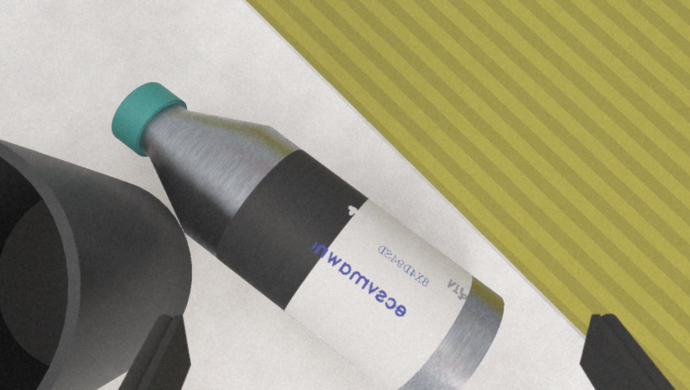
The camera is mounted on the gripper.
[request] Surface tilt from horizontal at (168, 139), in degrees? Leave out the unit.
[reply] 25
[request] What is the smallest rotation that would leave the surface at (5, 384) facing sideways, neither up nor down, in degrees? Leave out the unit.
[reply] 1
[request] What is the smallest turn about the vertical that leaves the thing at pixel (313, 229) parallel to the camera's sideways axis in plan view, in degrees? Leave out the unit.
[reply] 37
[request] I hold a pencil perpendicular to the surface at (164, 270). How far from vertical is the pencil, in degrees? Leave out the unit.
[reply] 88
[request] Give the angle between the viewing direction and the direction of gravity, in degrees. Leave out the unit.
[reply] 6
